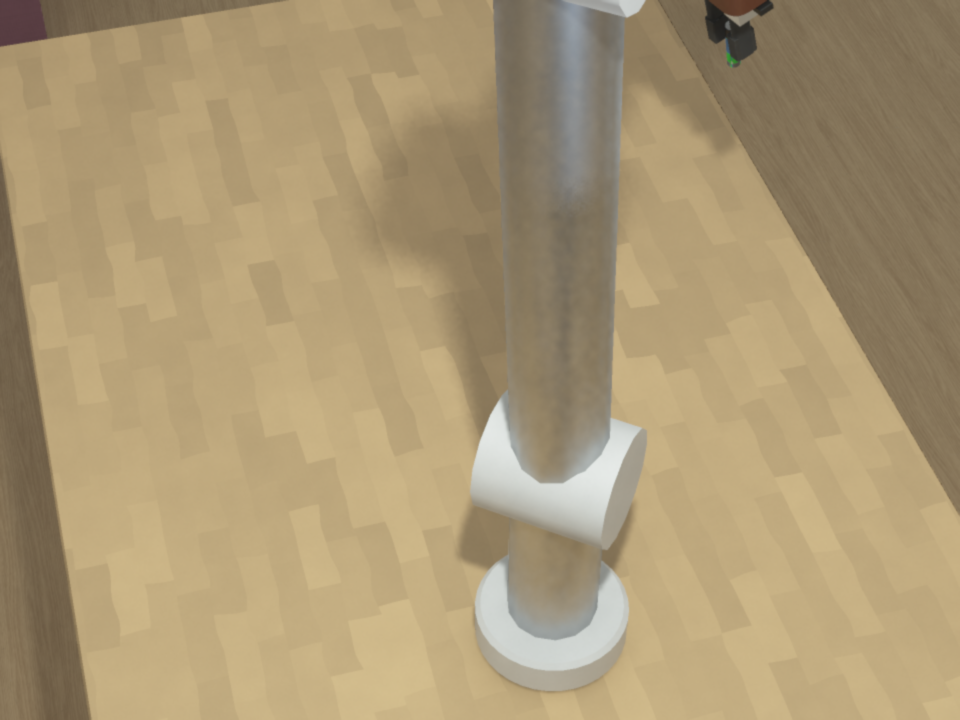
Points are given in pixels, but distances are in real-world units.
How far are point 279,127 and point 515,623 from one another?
0.655m

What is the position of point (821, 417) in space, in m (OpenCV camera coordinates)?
(0.288, 0.049, 1.544)

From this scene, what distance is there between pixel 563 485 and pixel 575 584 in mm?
121

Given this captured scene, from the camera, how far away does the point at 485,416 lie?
154.3 cm

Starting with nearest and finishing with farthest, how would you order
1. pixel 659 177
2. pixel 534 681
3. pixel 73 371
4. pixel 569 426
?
pixel 569 426, pixel 534 681, pixel 73 371, pixel 659 177

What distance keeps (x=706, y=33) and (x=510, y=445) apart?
1.925 m

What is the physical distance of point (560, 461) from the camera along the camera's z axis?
1.190 metres

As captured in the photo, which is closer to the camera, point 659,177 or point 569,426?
point 569,426

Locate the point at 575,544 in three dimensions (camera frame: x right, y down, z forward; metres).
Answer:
(0.066, 0.128, 1.266)

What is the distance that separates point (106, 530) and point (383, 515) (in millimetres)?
221

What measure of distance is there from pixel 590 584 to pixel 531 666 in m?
0.077

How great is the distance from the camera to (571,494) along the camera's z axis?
1208 mm

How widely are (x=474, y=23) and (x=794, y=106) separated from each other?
3.582ft

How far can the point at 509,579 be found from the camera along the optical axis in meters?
1.333

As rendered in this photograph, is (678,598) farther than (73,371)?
No

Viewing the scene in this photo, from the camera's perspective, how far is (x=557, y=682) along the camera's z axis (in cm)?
134.5

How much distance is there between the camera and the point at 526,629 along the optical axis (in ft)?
4.425

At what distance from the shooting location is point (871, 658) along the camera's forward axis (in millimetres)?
1378

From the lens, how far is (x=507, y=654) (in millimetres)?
1341

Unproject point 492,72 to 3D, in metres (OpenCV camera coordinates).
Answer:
(0.013, -0.293, 1.862)

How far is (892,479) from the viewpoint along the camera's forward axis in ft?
4.913

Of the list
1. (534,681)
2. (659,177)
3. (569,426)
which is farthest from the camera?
(659,177)

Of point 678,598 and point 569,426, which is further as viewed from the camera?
point 678,598
